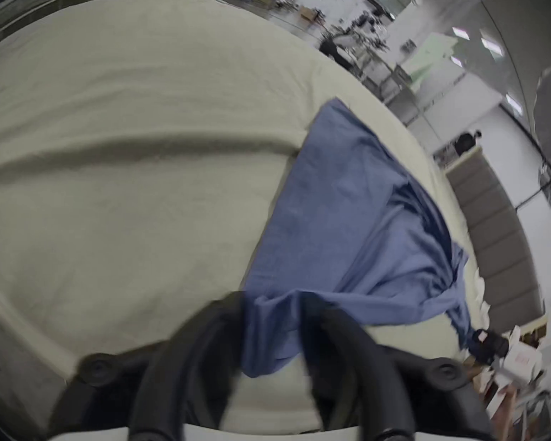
The point at (404, 91) appears at a camera distance of 306.7 centimeters.
The distance from the camera to the point at (253, 153) is 17.0 centimeters.
From the lens, the point at (294, 200) is about 17.4 centimeters away.
For the point at (249, 123) versus the point at (338, 42), closer to the camera is the point at (249, 123).
The camera depth at the point at (272, 225) is 15.0 centimeters.
distance from the point at (272, 225) to the point at (191, 181) is roughly 6.6 centimeters
